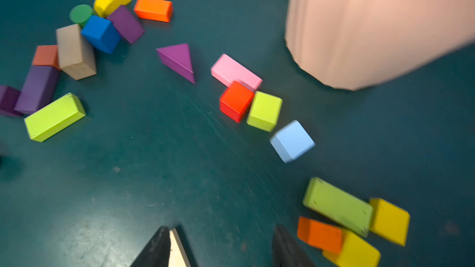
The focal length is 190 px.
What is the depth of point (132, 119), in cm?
24.7
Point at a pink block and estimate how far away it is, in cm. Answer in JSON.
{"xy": [227, 71], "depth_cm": 24.7}
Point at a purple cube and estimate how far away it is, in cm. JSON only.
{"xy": [127, 25], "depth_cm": 27.1}
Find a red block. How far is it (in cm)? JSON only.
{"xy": [235, 101], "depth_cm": 21.9}
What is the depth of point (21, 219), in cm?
21.5
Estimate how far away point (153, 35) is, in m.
0.284
